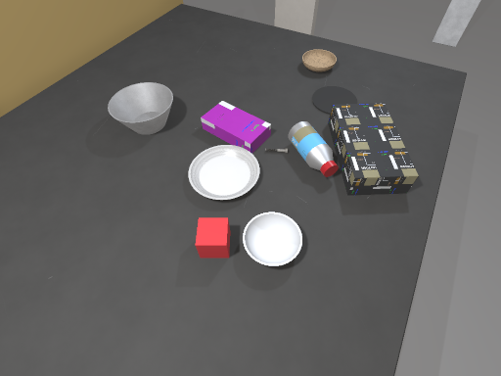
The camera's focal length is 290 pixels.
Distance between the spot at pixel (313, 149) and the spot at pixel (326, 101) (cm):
20.9
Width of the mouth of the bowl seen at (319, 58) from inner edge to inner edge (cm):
8.3
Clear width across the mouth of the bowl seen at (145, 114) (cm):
13.0
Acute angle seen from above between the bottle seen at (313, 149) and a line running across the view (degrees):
66
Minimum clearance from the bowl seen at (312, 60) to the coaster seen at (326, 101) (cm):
4.9
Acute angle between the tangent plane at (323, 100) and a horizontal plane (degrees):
0
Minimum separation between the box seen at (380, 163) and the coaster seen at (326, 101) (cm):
2.6
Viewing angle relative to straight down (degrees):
36
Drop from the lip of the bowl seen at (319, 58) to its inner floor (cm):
2.3
